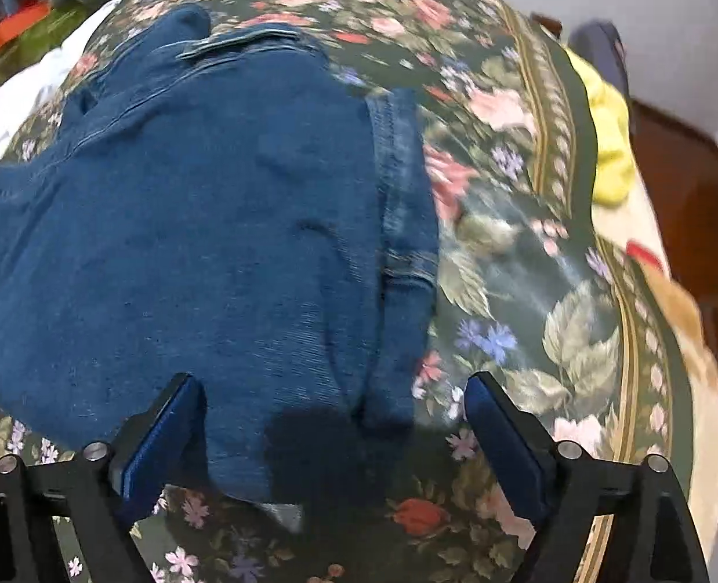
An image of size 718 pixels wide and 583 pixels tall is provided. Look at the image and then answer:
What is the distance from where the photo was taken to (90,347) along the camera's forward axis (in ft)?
0.419

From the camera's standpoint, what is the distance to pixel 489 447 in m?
0.093

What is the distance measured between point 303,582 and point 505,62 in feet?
1.321

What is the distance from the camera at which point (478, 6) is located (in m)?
0.314

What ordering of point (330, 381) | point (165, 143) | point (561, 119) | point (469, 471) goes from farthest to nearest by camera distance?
point (561, 119) > point (165, 143) > point (469, 471) > point (330, 381)

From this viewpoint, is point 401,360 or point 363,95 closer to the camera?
point 401,360

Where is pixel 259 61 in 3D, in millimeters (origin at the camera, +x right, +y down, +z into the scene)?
(-51, -122, 156)

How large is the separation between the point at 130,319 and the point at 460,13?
1.368 ft

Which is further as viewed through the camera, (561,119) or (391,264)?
(561,119)

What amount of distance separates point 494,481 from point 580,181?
0.744ft

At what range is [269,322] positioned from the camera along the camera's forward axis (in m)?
0.118

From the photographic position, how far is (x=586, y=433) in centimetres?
12.1

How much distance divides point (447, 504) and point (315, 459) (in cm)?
6.4

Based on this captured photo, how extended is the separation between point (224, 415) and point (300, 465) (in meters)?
0.030

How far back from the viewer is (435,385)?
0.148 metres

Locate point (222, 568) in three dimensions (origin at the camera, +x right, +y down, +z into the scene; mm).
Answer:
(-53, 115, 105)

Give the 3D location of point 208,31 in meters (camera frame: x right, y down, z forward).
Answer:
(-0.104, -0.185, 0.188)

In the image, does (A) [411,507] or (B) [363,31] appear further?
(B) [363,31]

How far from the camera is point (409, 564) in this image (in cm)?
11.5

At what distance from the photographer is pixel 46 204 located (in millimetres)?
176

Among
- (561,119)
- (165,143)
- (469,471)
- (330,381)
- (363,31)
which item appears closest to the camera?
(330,381)

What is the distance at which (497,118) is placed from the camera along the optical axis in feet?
0.776

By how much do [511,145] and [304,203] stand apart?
175 millimetres
